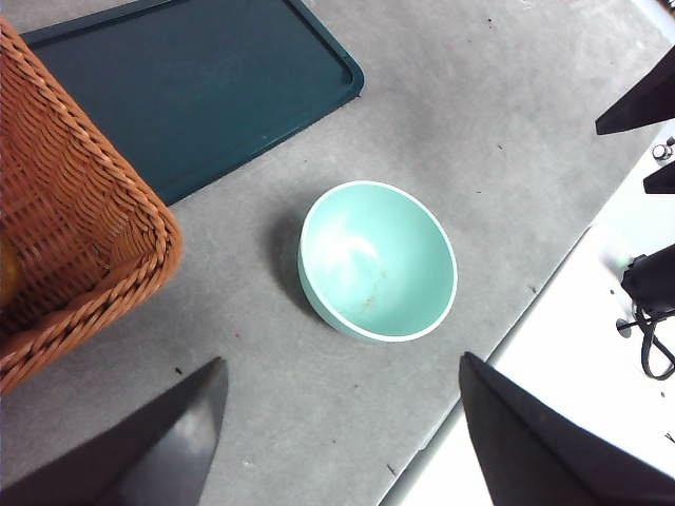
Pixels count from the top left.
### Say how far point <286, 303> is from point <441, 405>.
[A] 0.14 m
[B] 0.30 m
A

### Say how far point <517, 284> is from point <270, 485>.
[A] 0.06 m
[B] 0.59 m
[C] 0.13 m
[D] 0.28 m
D

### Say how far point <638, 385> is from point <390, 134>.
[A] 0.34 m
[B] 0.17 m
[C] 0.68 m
A

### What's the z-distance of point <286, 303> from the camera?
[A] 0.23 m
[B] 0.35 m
B

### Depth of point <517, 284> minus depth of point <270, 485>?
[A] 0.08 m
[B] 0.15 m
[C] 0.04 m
B

